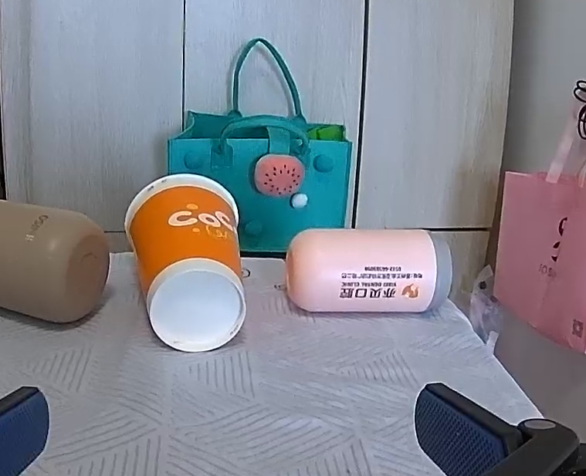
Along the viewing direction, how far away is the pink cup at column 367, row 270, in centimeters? 39.6 centimeters.
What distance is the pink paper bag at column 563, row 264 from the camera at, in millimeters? 889 millimeters.
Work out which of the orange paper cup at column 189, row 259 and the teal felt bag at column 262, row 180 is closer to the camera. The orange paper cup.
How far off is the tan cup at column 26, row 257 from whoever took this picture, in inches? 13.2 inches.
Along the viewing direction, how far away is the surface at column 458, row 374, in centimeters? 35.0 centimeters.
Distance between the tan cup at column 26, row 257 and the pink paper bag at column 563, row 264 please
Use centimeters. 83.3 centimeters.
